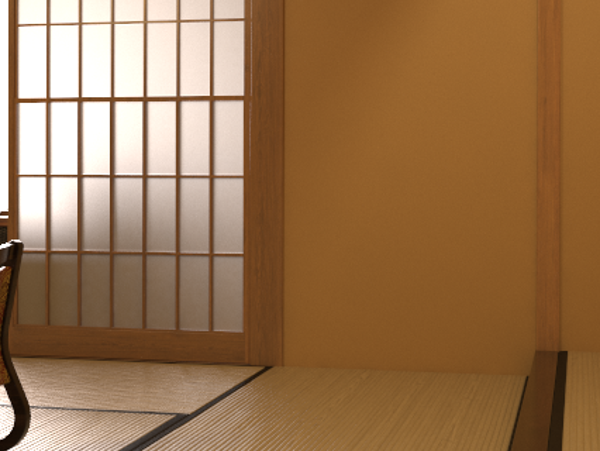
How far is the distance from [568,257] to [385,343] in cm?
73

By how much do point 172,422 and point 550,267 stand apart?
1.54 meters

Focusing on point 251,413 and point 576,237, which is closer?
point 251,413

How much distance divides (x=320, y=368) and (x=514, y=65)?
4.28 ft

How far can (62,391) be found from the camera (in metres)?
4.12

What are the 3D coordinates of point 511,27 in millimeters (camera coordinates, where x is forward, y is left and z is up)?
(4425, -753, 703)

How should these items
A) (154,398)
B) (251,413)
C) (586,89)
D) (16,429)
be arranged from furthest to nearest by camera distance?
(586,89) > (154,398) > (251,413) > (16,429)

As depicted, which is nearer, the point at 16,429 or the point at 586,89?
the point at 16,429

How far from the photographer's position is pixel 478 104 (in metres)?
4.47

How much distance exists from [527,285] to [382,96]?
0.85 meters

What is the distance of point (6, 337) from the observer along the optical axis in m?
3.20

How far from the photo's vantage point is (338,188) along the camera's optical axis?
15.0 feet

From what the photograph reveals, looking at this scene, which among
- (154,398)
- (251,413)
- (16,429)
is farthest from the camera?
(154,398)

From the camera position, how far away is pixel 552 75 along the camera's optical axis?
173 inches

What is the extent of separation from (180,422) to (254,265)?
113 centimetres

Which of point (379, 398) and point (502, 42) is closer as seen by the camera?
point (379, 398)

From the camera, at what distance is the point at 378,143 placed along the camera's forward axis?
14.9ft

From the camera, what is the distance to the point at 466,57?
4.47 metres

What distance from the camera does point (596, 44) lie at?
4.36 metres

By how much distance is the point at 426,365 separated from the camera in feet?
14.9

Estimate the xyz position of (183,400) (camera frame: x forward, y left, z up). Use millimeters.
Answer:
(3957, 367, -552)

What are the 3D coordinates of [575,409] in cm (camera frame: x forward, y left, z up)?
(335, -73, -49)

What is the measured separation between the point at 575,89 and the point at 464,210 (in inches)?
22.8
